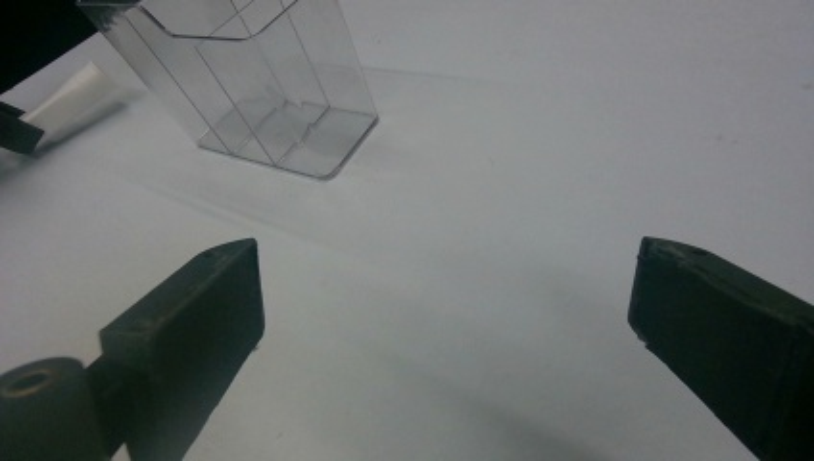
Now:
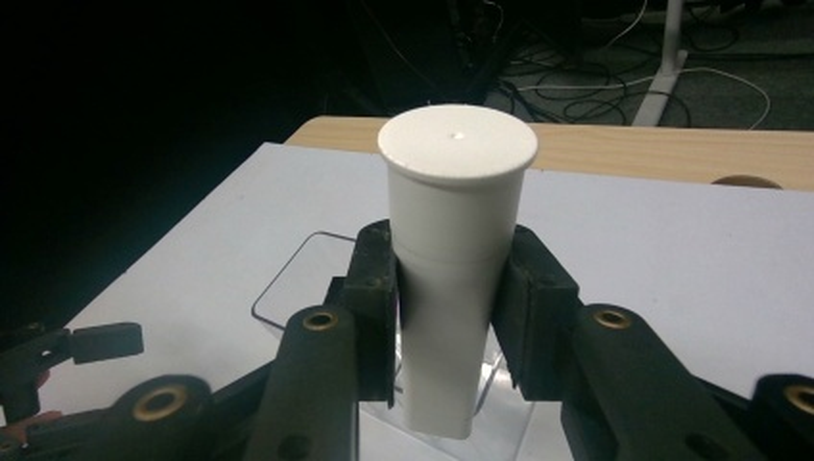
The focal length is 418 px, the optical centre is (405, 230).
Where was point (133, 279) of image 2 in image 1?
[22, 94]
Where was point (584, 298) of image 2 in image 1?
[438, 58]
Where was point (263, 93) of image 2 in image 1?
out of view
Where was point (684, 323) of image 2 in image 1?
[517, 66]
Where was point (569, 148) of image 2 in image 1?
out of view
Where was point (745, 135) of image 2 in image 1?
out of view
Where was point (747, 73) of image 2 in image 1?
out of view
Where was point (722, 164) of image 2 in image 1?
out of view
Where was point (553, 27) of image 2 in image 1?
out of view
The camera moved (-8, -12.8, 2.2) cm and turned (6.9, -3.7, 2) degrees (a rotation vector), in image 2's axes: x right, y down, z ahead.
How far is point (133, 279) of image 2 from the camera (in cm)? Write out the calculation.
In image 1: (22, 94)
Lens distortion: small
With the camera's turn undone = (22, 94) rotated by (-6.9, 3.7, -2) degrees = (75, 165)
Disparity in y = 165 - 279 = -114 px
Pixels from centre = 165 - 230 = -65 px
Depth = (focal length · move down - pixels from centre · move ahead) / disparity = (418 · (-12.8) - (-65) · 2.2) / (-114) = (-5350.4 - (-143)) / (-114) = -5207.4 / (-114) = 45.7 cm
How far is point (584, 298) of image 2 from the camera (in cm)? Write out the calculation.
In image 1: (438, 58)
Lens distortion: small
With the camera's turn undone = (438, 58) rotated by (-6.9, 3.7, -2) degrees = (458, 112)
Disparity in y = 112 - 298 = -186 px
Pixels from centre = 112 - 230 = -118 px
Depth = (focal length · move down - pixels from centre · move ahead) / disparity = (418 · (-12.8) - (-118) · 2.2) / (-186) = (-5350.4 - (-259.6)) / (-186) = -5090.8 / (-186) = 27.4 cm
